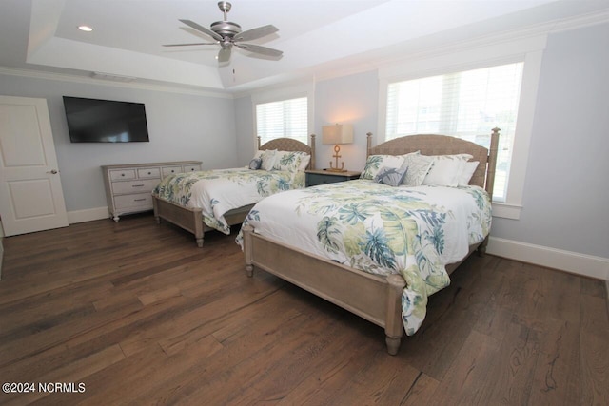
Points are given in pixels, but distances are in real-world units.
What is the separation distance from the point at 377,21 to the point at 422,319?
3001mm

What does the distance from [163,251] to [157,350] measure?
1.84 metres

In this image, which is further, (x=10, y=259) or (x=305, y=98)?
(x=305, y=98)

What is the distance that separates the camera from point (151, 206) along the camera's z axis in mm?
5078

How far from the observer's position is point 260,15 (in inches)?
122

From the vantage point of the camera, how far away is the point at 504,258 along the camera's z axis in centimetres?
313

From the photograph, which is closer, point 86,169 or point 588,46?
point 588,46

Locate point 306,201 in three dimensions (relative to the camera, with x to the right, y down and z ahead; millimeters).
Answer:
(19, -15, 2273)

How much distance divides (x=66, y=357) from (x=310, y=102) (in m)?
4.35

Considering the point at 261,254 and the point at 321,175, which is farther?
the point at 321,175

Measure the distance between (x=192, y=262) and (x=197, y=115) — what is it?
12.6ft

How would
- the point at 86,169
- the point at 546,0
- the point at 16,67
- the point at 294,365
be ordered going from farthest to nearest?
the point at 86,169
the point at 16,67
the point at 546,0
the point at 294,365

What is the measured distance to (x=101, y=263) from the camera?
10.2 feet

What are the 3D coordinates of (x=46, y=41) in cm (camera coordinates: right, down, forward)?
(-320, -201, 353)

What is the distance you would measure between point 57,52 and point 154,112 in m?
1.59

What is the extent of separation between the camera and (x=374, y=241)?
1.72 metres

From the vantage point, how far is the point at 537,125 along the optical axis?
110 inches

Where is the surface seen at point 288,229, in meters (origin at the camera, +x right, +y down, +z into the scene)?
(-0.12, 0.21, 2.27)

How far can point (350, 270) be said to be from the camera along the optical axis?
6.15ft

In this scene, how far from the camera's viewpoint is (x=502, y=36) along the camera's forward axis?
2.83 meters

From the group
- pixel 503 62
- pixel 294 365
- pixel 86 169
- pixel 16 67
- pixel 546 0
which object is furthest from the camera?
pixel 86 169

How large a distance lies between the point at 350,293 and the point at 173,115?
5.14m

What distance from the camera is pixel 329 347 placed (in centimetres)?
182
